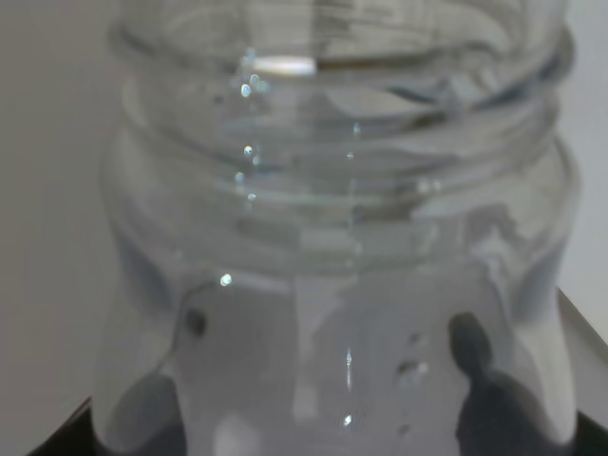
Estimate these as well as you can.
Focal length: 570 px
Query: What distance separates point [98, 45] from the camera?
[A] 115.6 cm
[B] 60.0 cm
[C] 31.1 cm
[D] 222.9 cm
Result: [C] 31.1 cm
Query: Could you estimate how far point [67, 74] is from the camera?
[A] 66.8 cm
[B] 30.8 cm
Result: [B] 30.8 cm
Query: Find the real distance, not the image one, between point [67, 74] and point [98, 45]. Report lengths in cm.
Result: 2.3 cm
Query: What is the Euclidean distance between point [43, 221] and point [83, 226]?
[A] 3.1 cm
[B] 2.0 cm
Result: [B] 2.0 cm
